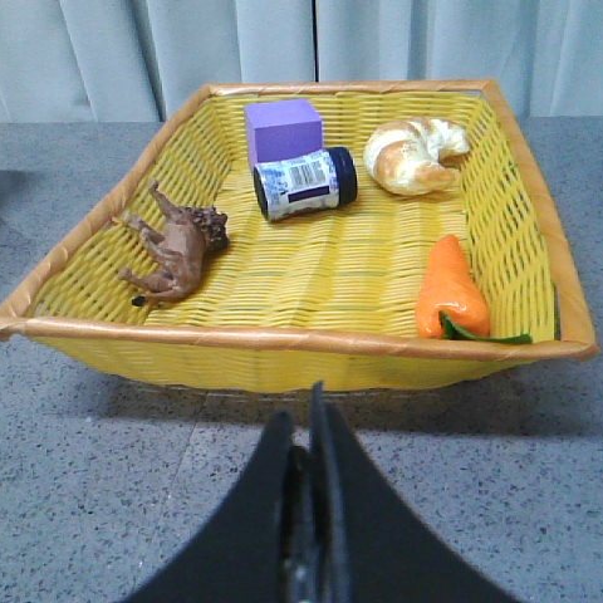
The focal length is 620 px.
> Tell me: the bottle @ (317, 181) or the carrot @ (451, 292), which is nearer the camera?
carrot
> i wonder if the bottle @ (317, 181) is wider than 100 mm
No.
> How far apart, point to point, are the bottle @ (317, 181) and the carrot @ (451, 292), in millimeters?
182
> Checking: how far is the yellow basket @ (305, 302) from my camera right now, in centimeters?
41.2
